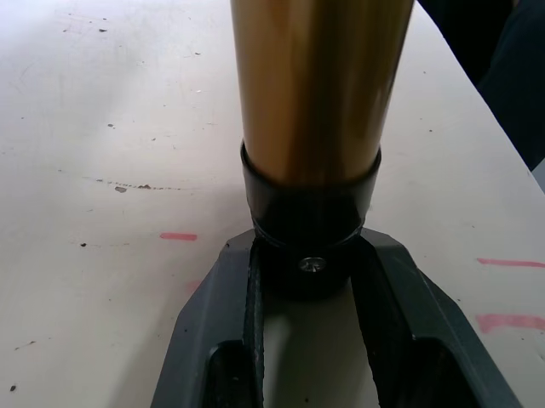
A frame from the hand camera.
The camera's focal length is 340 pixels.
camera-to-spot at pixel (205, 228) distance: 4.2 inches
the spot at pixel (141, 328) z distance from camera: 3.4 inches
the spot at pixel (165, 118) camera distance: 5.8 inches
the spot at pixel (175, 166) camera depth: 5.0 inches
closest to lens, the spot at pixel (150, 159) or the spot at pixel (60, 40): The spot at pixel (150, 159)
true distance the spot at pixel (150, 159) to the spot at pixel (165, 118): 1.1 inches
